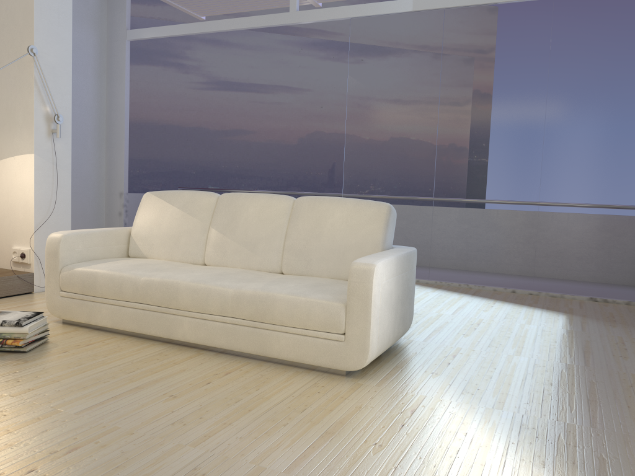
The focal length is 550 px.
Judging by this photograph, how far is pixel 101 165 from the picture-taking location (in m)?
7.28

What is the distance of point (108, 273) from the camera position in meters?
3.22

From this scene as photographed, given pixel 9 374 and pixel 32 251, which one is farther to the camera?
pixel 32 251

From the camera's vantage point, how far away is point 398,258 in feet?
9.48

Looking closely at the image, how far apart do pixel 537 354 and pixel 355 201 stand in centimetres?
138

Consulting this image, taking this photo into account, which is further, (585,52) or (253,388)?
(585,52)

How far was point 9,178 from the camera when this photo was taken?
4.36m

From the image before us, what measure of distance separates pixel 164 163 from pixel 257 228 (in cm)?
769

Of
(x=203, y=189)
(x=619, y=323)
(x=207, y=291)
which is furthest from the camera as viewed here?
(x=203, y=189)

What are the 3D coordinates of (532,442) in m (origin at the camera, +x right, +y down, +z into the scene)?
(0.78, 0.75, 2.00)

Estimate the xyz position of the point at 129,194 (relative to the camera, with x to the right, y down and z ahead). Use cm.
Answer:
(-251, -58, 733)

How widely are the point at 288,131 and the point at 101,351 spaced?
8.74 metres

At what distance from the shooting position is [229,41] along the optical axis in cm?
1070

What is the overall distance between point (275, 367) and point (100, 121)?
18.5 ft

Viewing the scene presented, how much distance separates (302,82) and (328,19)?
5.32 metres

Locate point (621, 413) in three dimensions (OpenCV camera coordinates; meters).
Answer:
(1.28, 0.74, 2.32)

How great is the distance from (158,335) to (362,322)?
4.04 feet

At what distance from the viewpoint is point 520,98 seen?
518 cm

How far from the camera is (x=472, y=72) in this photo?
535 centimetres

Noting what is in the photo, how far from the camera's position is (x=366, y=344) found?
257 centimetres

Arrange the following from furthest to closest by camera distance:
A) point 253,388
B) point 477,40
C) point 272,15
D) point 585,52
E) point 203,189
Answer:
point 203,189 > point 272,15 > point 477,40 > point 585,52 > point 253,388

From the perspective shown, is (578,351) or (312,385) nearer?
(312,385)

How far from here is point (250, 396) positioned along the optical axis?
2.34 metres
